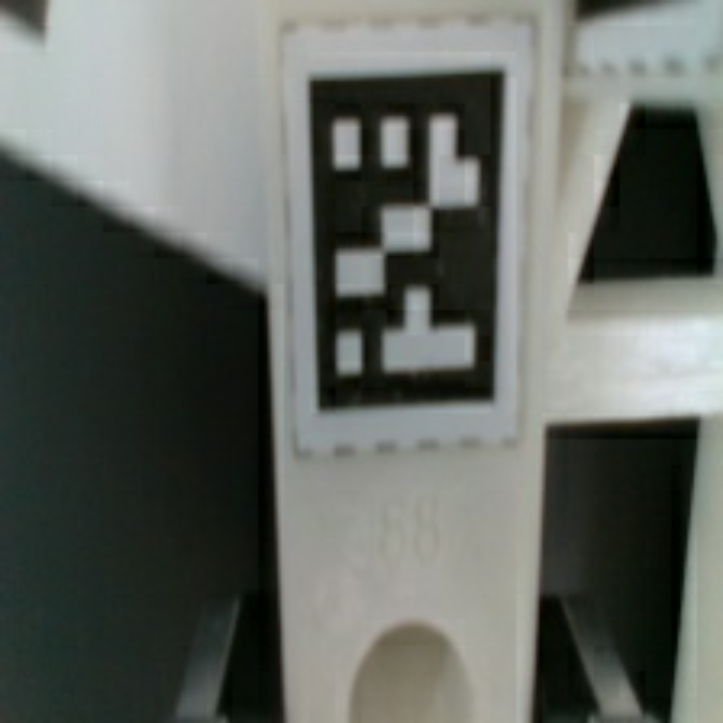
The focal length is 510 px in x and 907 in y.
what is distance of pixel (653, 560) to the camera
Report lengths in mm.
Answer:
103 mm, roughly.
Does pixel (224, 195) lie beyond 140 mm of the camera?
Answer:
no
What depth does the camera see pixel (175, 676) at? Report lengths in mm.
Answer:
Somewhere near 100 mm.
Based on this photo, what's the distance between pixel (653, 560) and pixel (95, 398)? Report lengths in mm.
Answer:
Around 108 mm.
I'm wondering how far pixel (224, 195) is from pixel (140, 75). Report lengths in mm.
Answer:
About 17 mm.
